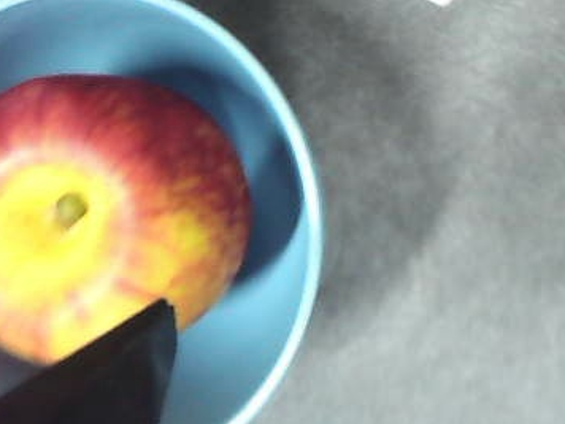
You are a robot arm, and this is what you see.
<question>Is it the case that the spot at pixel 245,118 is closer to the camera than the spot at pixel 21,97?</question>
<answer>nope</answer>
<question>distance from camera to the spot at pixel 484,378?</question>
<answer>20.9 centimetres</answer>
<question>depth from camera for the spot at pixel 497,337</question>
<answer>20.7 centimetres</answer>
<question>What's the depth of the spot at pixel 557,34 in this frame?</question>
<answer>19.6 centimetres</answer>
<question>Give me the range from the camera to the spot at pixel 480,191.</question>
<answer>20.5 centimetres</answer>
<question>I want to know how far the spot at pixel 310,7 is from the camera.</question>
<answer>21.6 centimetres</answer>
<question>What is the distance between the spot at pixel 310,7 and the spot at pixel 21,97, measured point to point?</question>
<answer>8.8 centimetres</answer>
